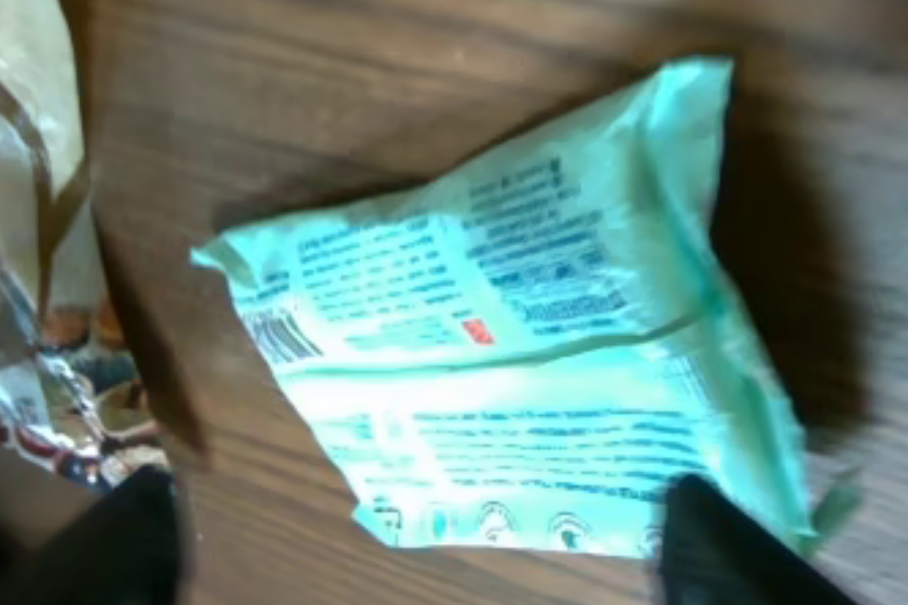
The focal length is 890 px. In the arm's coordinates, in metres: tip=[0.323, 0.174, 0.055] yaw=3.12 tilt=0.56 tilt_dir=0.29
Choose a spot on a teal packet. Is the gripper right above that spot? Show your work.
Teal packet: at (494, 314)
Going straight down, the gripper lands at: (577, 301)
Gap right in the image ~ -0.013 m
Gap up in the image ~ -0.009 m
Image right, in the arm's axes = (cos(yaw), sin(yaw)) = (cos(3.12), sin(3.12)) = (-1.000, 0.022)
Image up, in the arm's axes = (-sin(yaw), cos(yaw)) = (-0.022, -1.000)
Move = gap right * image right + gap up * image up = -0.013 * (-1.000, 0.022) + (-0.009) * (-0.022, -1.000) = (0.013, 0.009) m
Goal = tip + move = (0.323, 0.174) + (0.013, 0.009) = (0.336, 0.183) m
Distance to move = sqrt(0.013**2 + 0.009**2) = 0.016 m
Lined up (within 0.02 m)? 0.016 < 0.02, so yes
